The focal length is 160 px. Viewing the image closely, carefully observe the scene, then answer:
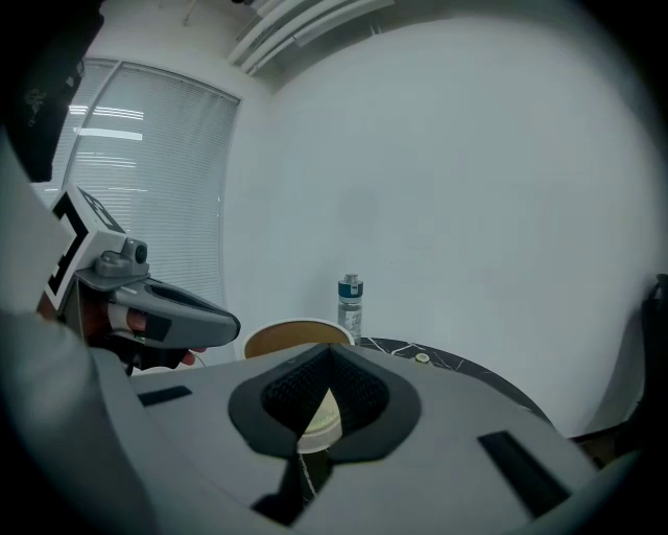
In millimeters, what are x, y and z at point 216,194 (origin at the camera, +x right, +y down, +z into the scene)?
(-808, -481, 883)

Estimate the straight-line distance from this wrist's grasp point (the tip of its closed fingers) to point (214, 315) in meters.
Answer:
0.095

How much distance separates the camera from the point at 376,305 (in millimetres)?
655

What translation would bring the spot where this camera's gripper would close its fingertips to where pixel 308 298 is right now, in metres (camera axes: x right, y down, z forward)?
(-0.123, 0.116, 0.672)

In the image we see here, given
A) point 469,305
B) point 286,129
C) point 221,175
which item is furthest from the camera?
point 221,175

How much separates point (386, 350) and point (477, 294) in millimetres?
388

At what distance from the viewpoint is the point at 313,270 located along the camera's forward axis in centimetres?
75.3

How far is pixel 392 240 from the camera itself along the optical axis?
610 mm

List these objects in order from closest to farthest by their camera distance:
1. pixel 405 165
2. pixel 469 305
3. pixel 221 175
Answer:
pixel 469 305, pixel 405 165, pixel 221 175

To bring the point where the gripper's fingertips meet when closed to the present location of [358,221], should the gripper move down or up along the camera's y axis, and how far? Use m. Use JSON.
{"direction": "up", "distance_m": 0.241}

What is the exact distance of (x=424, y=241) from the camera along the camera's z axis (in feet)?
1.809

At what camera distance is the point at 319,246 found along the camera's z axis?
731mm

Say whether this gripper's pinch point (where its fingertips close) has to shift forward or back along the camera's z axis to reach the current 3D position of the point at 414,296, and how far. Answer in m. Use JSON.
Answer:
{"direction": "forward", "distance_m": 0.473}

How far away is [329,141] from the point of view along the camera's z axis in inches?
26.30

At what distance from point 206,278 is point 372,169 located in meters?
1.165

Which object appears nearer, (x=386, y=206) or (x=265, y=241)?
(x=386, y=206)

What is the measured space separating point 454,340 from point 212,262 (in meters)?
1.394

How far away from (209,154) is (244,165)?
0.300 m

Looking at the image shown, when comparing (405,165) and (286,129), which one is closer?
(405,165)

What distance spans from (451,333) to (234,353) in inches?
55.96

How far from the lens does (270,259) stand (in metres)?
0.831

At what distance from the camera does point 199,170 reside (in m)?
0.756

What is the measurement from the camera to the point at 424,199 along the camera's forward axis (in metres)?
0.533

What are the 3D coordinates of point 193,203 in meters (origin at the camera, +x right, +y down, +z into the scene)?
(-0.894, -0.392, 0.767)

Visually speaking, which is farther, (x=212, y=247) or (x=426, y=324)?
(x=212, y=247)

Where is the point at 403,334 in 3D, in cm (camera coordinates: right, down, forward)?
(29.3, 29.7, 60.3)

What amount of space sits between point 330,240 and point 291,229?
0.219m
